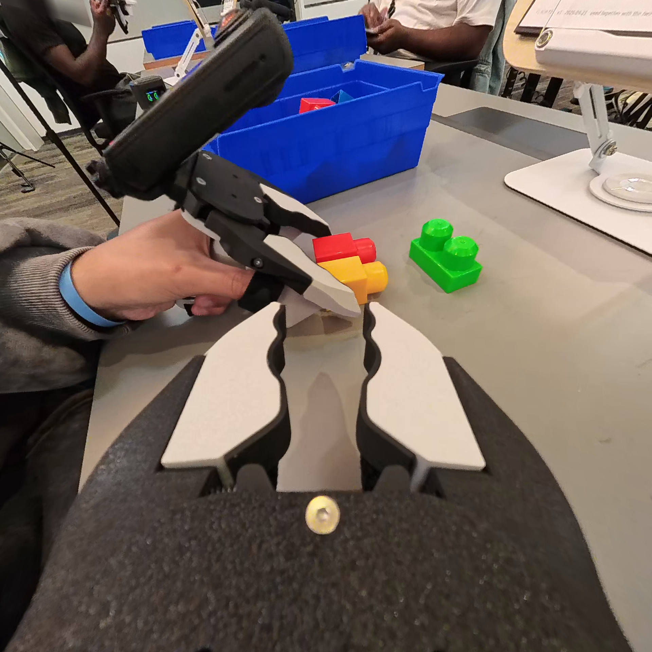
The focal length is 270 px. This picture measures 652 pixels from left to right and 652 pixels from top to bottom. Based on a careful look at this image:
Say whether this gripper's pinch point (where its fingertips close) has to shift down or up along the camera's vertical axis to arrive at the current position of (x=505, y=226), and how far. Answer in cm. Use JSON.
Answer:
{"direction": "up", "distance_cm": 9.9}

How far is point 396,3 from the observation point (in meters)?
1.006

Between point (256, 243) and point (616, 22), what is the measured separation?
12.88 inches

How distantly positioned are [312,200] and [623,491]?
39.0cm

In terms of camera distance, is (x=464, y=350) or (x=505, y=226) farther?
(x=505, y=226)

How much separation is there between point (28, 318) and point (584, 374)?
0.388m

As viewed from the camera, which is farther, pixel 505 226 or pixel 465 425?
pixel 505 226

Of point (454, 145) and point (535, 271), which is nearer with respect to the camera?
point (535, 271)

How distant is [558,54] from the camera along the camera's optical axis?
0.233 meters

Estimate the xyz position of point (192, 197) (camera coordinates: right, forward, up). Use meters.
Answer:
(-0.075, 0.154, 0.072)

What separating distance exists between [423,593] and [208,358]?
79 millimetres

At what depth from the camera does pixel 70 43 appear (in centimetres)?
147.1

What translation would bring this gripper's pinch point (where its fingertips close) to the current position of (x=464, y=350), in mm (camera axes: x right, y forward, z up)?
(106, 64, -28)

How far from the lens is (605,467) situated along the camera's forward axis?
152mm

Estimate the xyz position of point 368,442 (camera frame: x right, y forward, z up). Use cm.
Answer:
(1.1, 7.3, -3.1)

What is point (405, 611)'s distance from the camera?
1.54 inches

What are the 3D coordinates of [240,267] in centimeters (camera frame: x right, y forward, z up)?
(-6.3, 20.3, 4.3)

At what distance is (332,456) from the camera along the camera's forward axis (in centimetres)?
17.0

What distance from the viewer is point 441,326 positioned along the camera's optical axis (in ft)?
0.734

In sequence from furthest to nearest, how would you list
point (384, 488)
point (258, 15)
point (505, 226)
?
point (505, 226)
point (258, 15)
point (384, 488)

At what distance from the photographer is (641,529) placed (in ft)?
0.440

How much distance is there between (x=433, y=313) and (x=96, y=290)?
25.5 centimetres

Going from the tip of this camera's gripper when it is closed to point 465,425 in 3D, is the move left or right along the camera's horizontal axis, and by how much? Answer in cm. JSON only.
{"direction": "right", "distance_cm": 3.6}

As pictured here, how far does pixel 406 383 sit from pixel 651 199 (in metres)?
0.393

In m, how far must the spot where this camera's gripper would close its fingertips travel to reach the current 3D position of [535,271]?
0.225

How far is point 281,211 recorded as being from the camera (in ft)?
0.746

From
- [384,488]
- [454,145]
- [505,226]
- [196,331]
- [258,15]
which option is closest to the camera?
[384,488]
